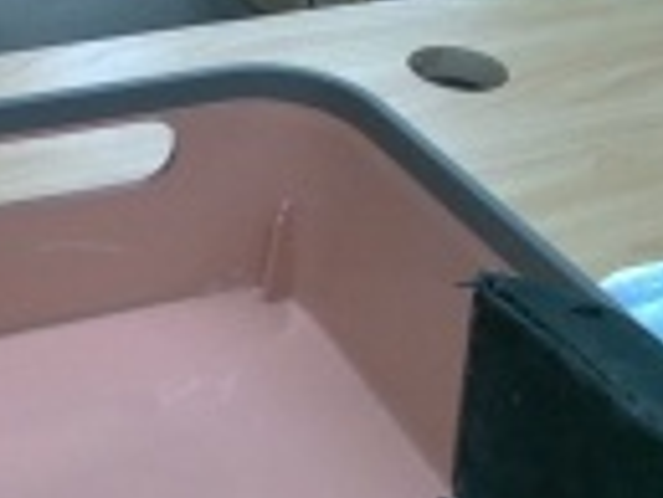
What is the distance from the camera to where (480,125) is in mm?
548

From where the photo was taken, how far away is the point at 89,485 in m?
0.325

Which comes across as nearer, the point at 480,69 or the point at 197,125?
the point at 197,125

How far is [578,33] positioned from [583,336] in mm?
576

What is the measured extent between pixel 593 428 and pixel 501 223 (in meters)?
0.231

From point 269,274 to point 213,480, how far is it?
90 mm

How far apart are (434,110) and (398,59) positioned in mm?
56

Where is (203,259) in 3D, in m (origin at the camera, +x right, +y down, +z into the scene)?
(-0.046, 0.004, 0.397)

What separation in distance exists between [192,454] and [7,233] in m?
0.093

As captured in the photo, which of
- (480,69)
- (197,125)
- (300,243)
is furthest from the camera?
(480,69)

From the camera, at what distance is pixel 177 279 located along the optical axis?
39.6cm

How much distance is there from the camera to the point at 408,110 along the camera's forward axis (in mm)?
552

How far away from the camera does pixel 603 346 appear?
0.308 feet

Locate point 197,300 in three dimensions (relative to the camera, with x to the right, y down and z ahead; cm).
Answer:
(-4.9, 1.8, 40.4)

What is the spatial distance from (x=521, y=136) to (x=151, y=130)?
0.169 m

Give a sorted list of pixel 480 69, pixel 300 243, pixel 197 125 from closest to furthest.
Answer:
pixel 197 125
pixel 300 243
pixel 480 69

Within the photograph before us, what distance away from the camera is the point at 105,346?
0.377m

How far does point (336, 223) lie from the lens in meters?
0.382

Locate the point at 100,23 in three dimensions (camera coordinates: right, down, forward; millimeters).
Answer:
(-396, -389, 1893)

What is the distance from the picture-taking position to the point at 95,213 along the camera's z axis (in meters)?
0.365

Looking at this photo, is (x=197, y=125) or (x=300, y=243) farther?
(x=300, y=243)

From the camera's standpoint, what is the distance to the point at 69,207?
1.181 feet
